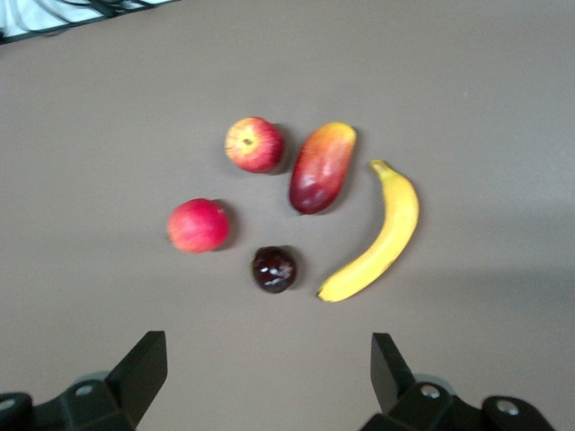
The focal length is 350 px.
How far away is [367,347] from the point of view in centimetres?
45.9

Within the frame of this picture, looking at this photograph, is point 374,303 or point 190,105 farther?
point 190,105

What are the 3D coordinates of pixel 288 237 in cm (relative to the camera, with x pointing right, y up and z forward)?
(-0.2, -2.5, 48.2)

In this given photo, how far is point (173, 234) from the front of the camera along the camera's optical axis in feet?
1.514

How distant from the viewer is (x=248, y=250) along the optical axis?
50.0 cm

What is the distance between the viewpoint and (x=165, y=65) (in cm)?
52.1

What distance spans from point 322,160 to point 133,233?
335 millimetres

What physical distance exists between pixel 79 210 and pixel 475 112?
60.9 cm

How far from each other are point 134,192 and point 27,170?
0.752 ft

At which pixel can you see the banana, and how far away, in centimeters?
(377, 241), 41.7 centimeters

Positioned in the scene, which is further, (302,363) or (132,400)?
(302,363)

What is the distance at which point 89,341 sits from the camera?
0.590 metres

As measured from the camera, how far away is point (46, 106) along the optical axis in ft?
1.932

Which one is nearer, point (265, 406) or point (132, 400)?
point (132, 400)

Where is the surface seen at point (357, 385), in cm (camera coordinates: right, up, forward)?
(9.0, -22.4, 46.5)

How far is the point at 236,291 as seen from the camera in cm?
50.8

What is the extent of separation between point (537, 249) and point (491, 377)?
0.164m

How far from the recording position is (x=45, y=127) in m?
0.592
